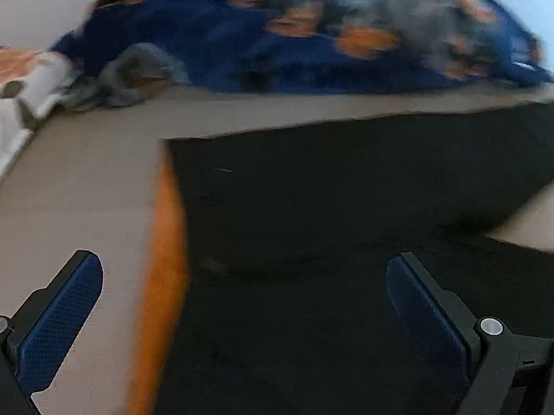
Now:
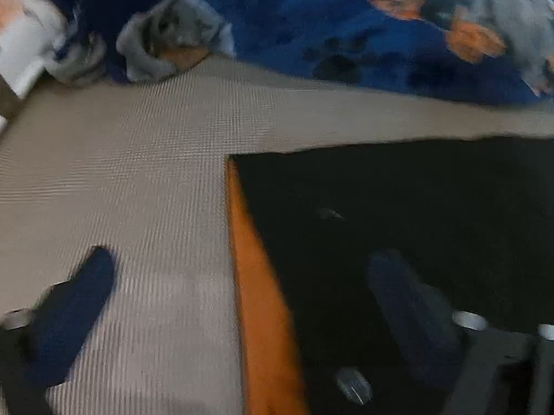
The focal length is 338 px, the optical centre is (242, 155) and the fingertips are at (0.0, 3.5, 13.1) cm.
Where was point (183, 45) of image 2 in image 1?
[147, 78]
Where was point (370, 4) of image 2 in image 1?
[267, 30]
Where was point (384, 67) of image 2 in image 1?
[289, 75]
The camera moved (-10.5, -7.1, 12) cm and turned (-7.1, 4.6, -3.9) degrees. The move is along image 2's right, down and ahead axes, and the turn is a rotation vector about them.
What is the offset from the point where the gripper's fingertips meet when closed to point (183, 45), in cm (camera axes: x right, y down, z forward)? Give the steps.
Match in image 1: (147, 78)
Lens distortion: small
Without the rotation = (147, 78) rotated by (7.1, -4.6, 3.9) degrees = (120, 22)
Parallax in x = 120 - 183 = -63 px
Pixels from centre = 120 - 242 = -122 px
Depth = (focal length · move right - pixels from centre · move ahead) / parallax = (338 · (-10.5) - (-122) · 12) / (-63) = (-3549 - (-1464)) / (-63) = -2085 / (-63) = 33.1 cm
Right of the camera ≈ -6.0 cm
Down from the camera ≈ -11.4 cm
From the fingertips = (right, down, depth) - fingertips = (-6.0, -11.4, 33.1) - (0.0, 3.5, 13.1) = (-6.0, -14.9, 20.0) cm
Is that point where the fingertips would close? no
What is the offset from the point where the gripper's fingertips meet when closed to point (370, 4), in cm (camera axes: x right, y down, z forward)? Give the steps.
Match in image 1: (267, 30)
Lens distortion: too large to triangulate
Depth by eye ≈ 27.7 cm
Right of the camera ≈ 12.0 cm
Down from the camera ≈ -14.2 cm
From the fingertips = (right, down, depth) - fingertips = (12.0, -14.2, 27.7) - (0.0, 3.5, 13.1) = (12.0, -17.7, 14.6) cm
Is that point where the fingertips would close? no
